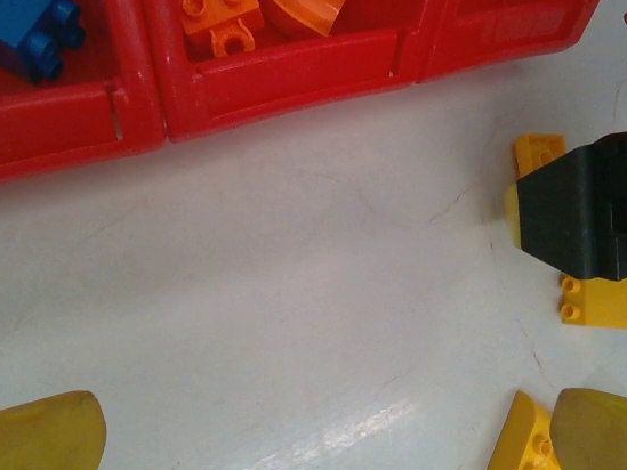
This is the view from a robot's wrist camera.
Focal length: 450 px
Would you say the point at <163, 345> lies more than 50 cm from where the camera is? No.
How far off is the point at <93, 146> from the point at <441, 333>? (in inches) I'd say 7.3 in.
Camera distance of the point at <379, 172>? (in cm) 23.5 cm from the camera.
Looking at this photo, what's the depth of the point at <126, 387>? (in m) Somewhere near 0.179 m.
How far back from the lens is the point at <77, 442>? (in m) It's roughly 0.085 m from the lens.
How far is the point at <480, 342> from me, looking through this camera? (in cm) Somewhere near 24.7 cm.
